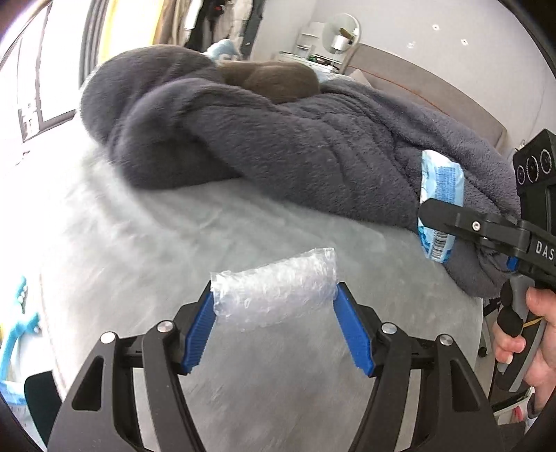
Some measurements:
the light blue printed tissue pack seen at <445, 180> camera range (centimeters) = 9.1
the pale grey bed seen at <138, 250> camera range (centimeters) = 15.4
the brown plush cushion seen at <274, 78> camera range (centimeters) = 29.8
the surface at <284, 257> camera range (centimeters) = 20.3
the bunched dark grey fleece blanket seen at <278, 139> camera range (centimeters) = 21.1
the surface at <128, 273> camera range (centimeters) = 13.7
